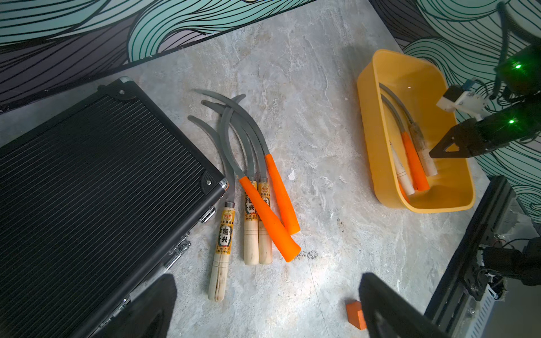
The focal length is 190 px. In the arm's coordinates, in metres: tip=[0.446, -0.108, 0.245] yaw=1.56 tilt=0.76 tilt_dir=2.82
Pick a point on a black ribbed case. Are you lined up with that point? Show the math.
Black ribbed case: pixel (88, 190)
Spot straight below the gripper: (228, 242)
Error right in the picture ≈ -0.170 m
Error up in the picture ≈ 0.062 m
Picture right, in the arm's axes = (cos(yaw), sin(yaw)) = (cos(1.56), sin(1.56)) = (0.011, 1.000)
Picture up, in the arm's axes = (-sin(yaw), cos(yaw)) = (-1.000, 0.011)
Move = error right × picture right + error up × picture up = -0.170 × (0.011, 1.000) + 0.062 × (-1.000, 0.011) = (-0.064, -0.169) m
New position = tip + move = (0.446, -0.108) + (-0.064, -0.169) = (0.382, -0.277) m
Distance to move = √((-0.064)² + (-0.169)²) = 0.181 m
Lined up (within 0.02 m)? 0.181 ≥ 0.02, so no
